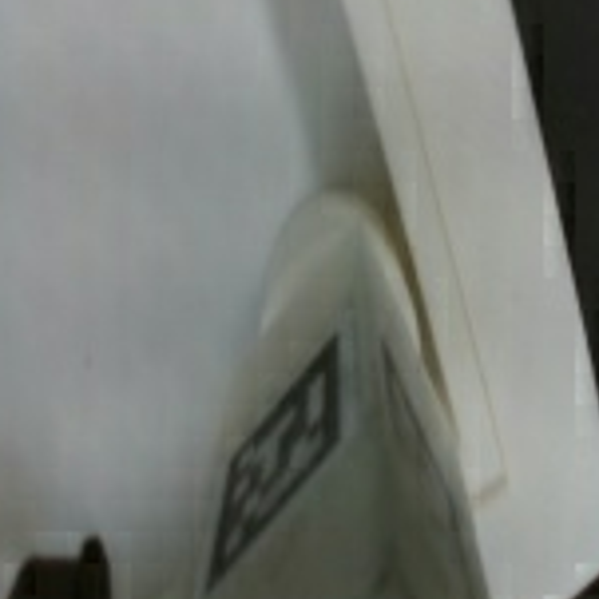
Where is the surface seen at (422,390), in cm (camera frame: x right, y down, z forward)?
(2.1, 0.9, 10.6)

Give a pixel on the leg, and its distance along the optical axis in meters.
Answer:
(283, 470), 0.079 meters

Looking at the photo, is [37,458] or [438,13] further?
[37,458]

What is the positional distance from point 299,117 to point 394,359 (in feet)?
0.207

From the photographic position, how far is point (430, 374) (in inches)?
5.19

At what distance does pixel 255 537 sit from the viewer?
75 millimetres

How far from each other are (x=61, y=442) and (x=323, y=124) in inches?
3.09

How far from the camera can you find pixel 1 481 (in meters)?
0.161

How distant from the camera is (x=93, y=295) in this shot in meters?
0.153

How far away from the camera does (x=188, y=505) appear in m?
0.161

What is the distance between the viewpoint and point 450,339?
0.414ft

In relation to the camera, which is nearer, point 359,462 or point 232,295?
point 359,462

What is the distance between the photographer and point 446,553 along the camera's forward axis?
72 mm

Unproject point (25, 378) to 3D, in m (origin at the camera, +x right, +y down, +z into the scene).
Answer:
(-0.066, 0.011, 0.157)

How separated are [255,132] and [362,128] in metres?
0.025

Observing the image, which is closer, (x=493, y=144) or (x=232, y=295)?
(x=493, y=144)

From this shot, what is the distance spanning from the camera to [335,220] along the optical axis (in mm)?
139

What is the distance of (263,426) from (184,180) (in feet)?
0.211
